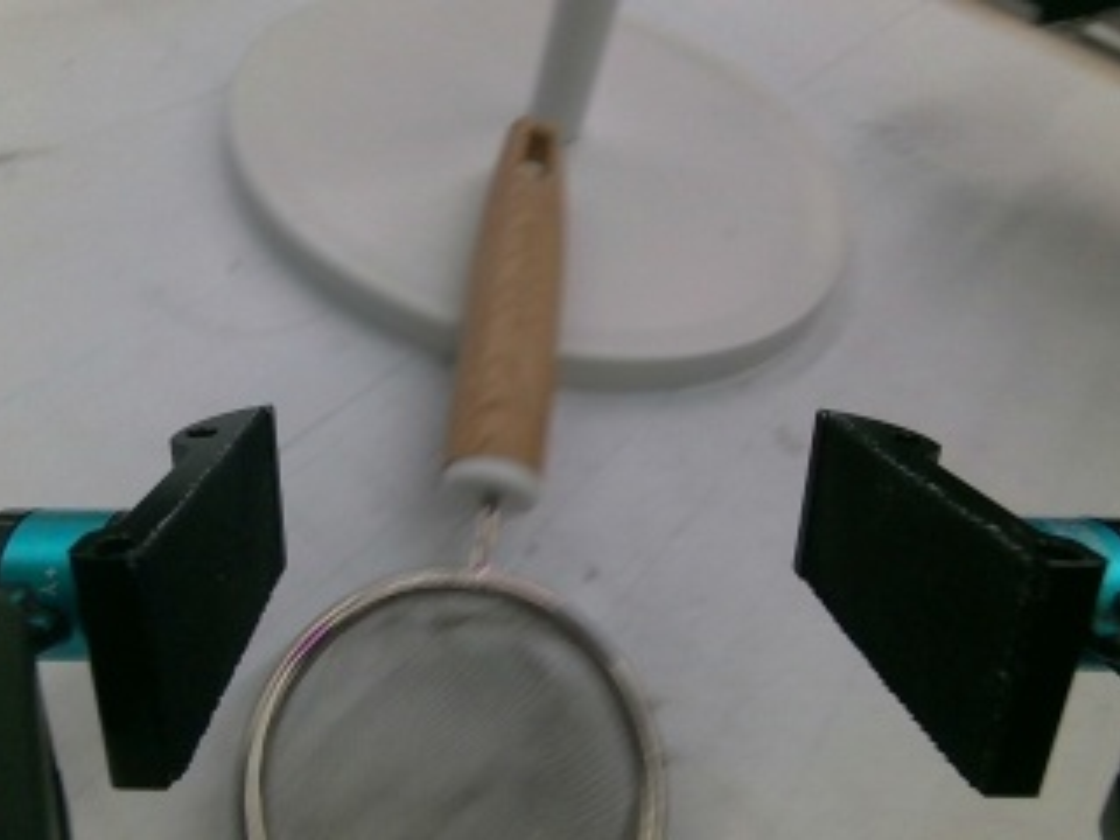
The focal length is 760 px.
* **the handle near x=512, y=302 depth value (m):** 0.173
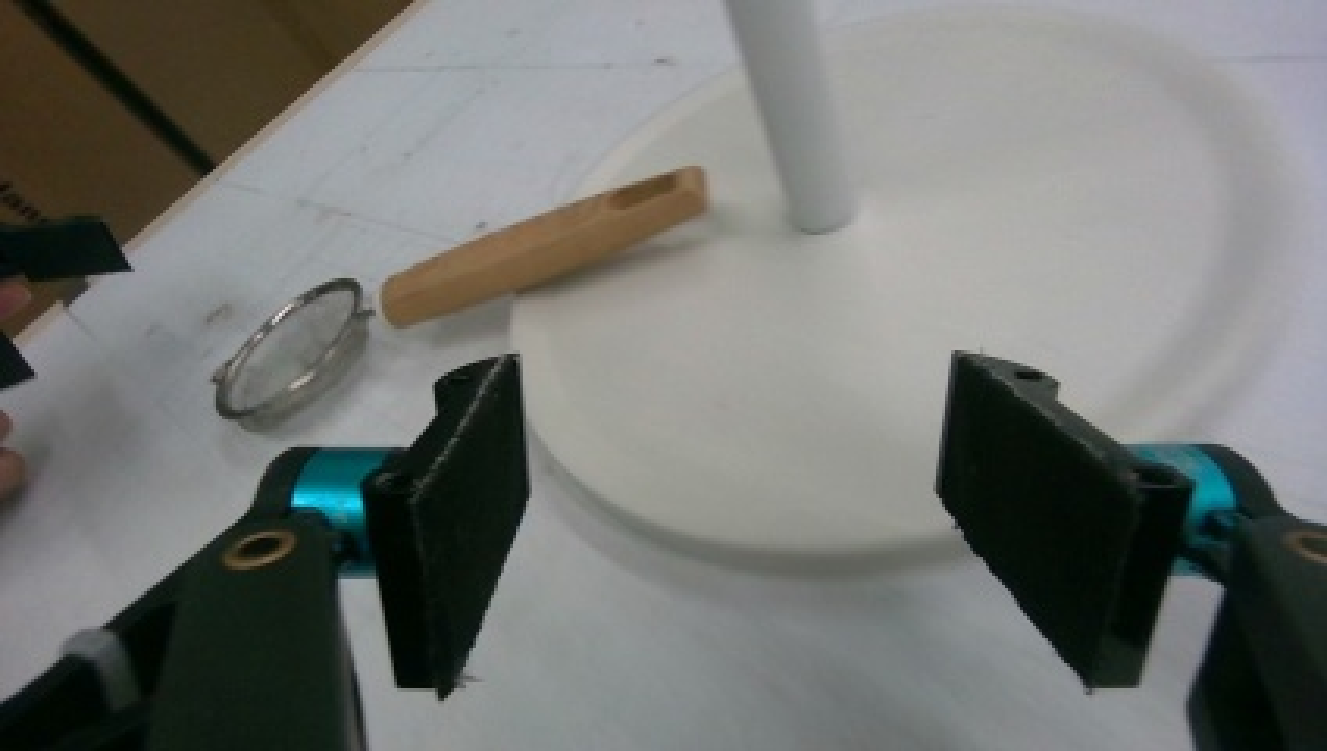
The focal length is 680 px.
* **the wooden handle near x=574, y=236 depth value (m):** 0.205
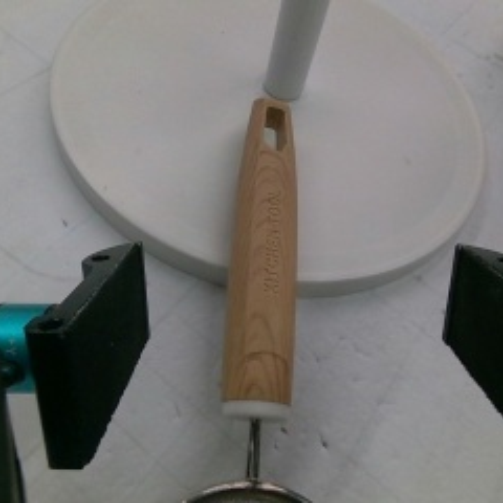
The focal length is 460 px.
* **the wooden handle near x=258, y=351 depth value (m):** 0.132
